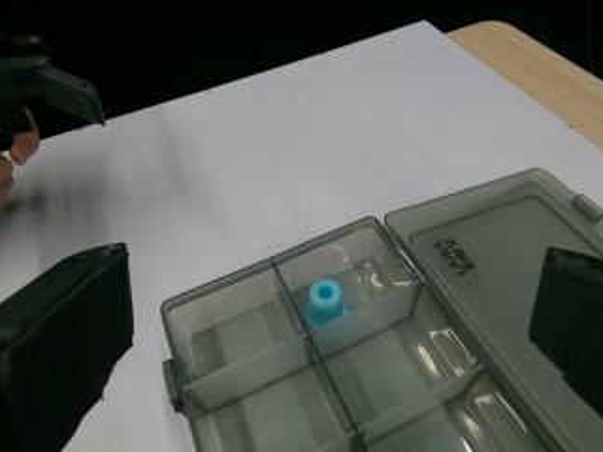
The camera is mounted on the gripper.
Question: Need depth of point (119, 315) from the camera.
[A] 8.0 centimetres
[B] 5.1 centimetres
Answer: A

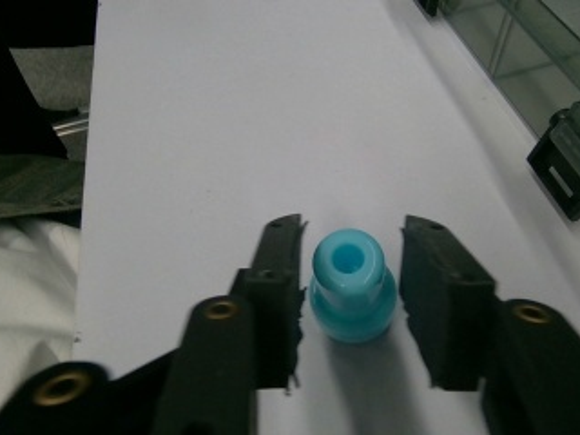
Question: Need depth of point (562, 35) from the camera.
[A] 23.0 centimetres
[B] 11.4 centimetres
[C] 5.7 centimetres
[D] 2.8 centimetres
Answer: B

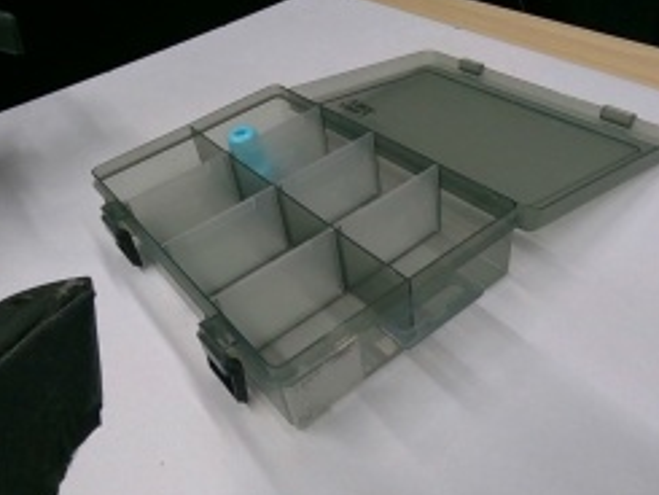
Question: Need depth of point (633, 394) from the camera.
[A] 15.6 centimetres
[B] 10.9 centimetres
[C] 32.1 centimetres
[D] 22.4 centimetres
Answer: D

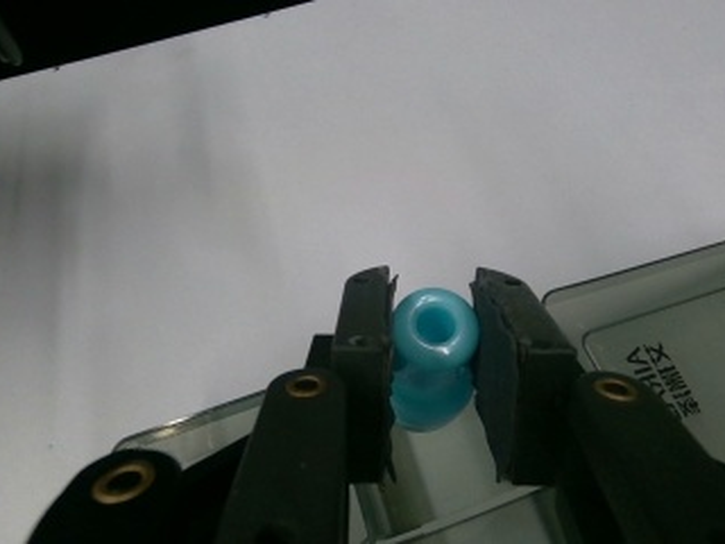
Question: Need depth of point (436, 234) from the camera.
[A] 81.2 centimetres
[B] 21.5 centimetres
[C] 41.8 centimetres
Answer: B

